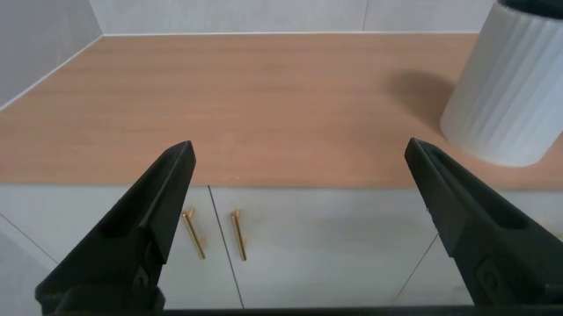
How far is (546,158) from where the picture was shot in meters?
0.408

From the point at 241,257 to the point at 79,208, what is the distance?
293 millimetres

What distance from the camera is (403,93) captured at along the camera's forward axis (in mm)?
556

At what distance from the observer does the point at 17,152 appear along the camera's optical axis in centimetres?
43.6

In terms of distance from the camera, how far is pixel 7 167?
412mm

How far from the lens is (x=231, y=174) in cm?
39.0

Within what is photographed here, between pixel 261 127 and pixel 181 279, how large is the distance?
0.448 metres

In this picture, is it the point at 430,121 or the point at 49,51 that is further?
the point at 49,51

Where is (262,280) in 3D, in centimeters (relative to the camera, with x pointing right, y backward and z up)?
(-4.2, -66.4, -27.7)

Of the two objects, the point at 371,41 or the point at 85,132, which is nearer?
the point at 85,132

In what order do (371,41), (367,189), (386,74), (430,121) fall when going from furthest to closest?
(371,41)
(386,74)
(430,121)
(367,189)

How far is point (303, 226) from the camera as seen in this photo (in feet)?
1.578

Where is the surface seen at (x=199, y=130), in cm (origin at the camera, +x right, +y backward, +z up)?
(-13.4, -47.0, 5.2)

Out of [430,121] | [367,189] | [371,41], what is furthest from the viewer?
[371,41]

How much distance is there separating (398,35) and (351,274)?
676 millimetres

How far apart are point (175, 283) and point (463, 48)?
0.956 meters

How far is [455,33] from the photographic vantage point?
83.9 centimetres

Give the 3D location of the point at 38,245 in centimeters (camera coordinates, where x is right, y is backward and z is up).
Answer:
(-48.8, -56.8, -16.9)

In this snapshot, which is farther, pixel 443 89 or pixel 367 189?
pixel 443 89

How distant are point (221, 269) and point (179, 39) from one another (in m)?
0.643

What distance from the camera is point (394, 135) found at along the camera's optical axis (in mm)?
449

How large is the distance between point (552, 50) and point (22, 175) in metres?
0.679

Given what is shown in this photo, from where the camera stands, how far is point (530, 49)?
1.020 feet
